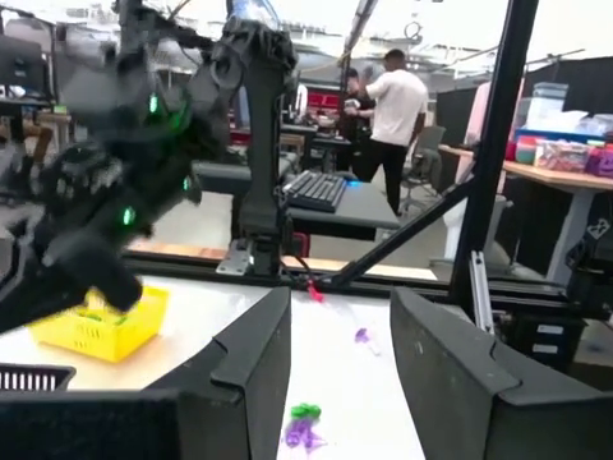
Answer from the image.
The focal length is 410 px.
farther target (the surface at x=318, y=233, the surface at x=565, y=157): The surface at x=565, y=157.
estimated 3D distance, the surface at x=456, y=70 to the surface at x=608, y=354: 3.7 metres.
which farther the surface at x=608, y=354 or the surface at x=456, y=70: The surface at x=456, y=70.
